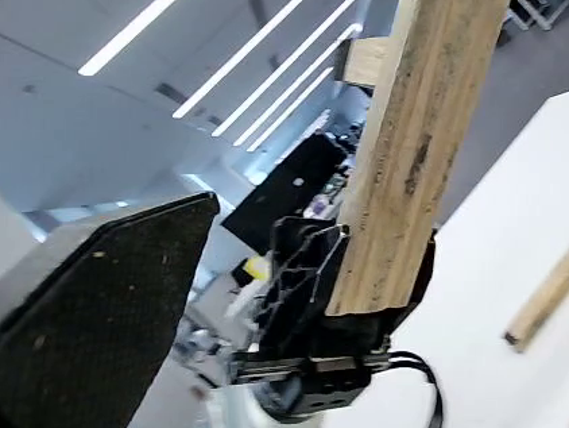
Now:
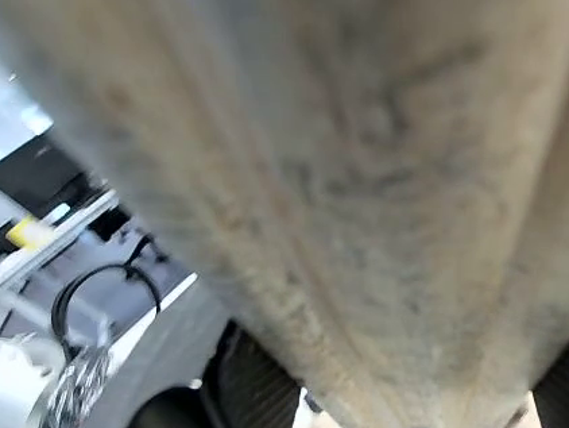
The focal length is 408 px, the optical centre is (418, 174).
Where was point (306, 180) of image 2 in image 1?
moved
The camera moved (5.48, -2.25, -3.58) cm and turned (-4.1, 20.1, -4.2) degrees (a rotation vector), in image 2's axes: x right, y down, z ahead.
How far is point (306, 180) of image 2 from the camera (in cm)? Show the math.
Same point in image 1: it moved, so can't triangulate
Depth ≈ 4.2 cm
